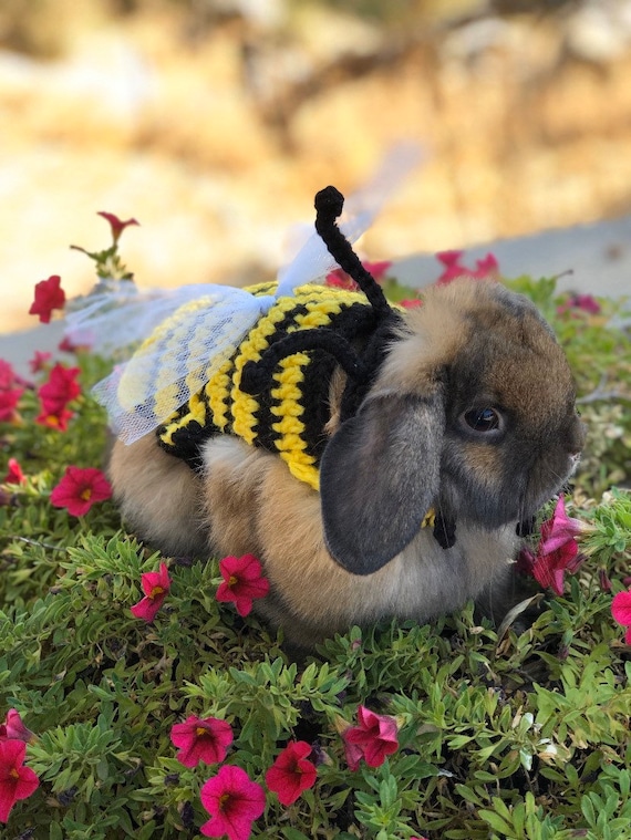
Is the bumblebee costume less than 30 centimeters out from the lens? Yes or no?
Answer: No.
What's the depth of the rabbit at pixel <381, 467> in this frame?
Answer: I'd estimate 66.9 centimeters.
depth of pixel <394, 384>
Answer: Close to 69.1 centimeters.
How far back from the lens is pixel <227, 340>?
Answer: The depth is 76.2 centimeters.
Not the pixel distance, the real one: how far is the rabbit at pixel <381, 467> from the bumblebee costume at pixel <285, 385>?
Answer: Close to 8.8 centimeters.
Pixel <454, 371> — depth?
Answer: Somewhere near 69.8 centimeters.
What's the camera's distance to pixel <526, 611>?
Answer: Its depth is about 79.6 centimeters.
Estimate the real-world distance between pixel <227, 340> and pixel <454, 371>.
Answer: That's roughly 13.4 centimeters.
